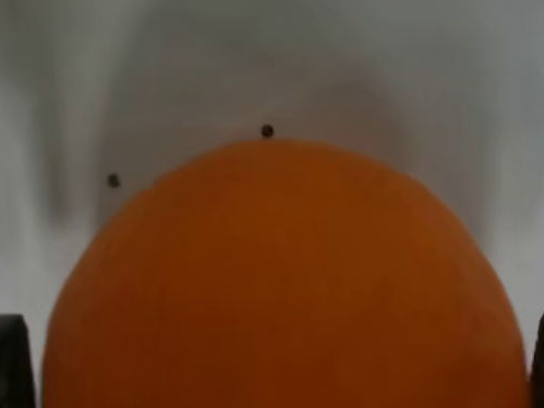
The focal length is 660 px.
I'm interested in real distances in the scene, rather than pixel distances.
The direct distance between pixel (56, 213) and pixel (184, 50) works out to 0.046 metres.
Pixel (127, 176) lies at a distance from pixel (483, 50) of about 0.078 metres.
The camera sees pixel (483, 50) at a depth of 0.134 metres.
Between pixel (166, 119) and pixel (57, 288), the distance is 0.048 metres.
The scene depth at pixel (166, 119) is 0.137 metres.
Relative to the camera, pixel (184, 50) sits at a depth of 0.132 metres.
